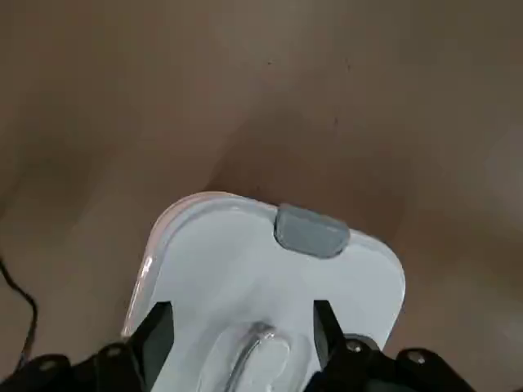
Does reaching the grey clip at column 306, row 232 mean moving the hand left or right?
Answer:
right
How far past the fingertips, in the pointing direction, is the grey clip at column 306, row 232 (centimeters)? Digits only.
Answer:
11.5
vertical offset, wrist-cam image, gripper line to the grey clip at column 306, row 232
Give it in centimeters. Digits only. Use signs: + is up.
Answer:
1.2
